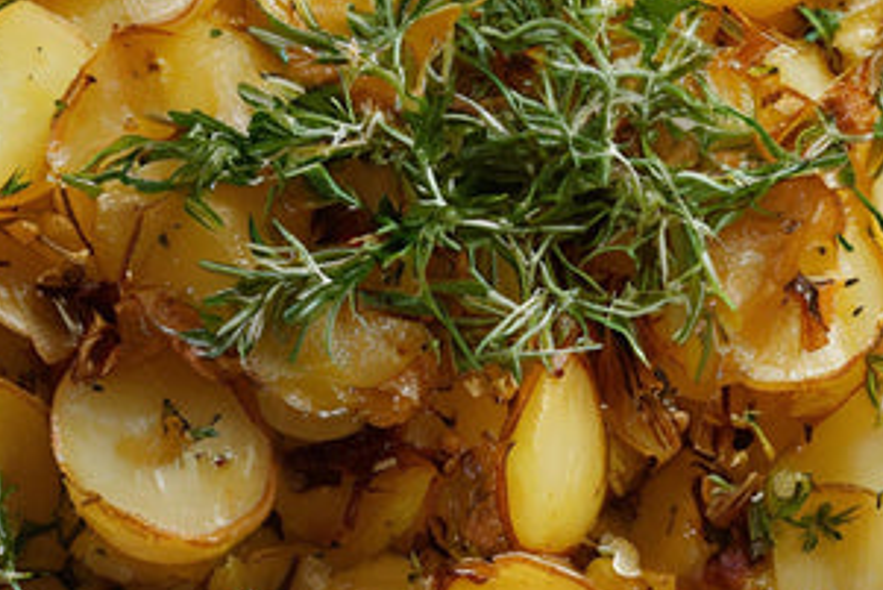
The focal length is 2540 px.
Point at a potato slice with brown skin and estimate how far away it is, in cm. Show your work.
Pixel: (790, 303)
Edges: (705, 394), (852, 209)
Apparent size = sqrt((852 - 705)^2 + (394 - 209)^2) = 236 px
Actual size: about 4.1 cm
Depth = focal length * actual size / apparent size = 2540 * 4.1 / 236 = 44.1 cm
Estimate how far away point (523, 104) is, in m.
0.426
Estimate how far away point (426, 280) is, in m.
0.434
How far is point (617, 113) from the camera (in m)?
0.430
